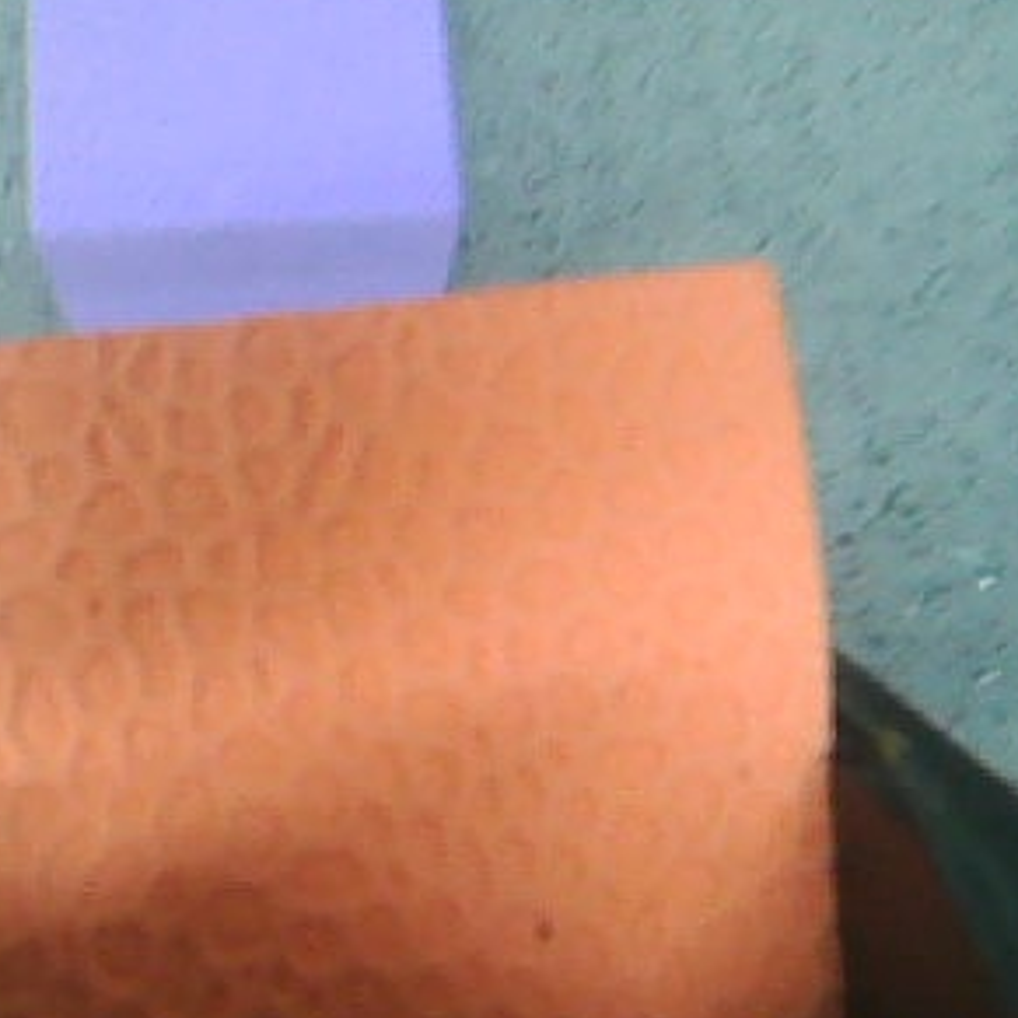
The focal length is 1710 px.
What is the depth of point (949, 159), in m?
0.306
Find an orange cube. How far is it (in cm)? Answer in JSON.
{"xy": [320, 732], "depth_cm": 10.1}
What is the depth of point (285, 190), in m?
0.238
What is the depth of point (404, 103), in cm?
24.2
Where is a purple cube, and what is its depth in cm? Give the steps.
Position in the image: (239, 85)
Edge pixels: (30, 101), (453, 71)
Size in pixels = √((453 − 30)² + (101 − 71)²) = 424 px
Actual size ≈ 6.0 cm
Distance = focal length × actual size / size in pixels = 1710 × 6.0 / 424 = 24.2 cm
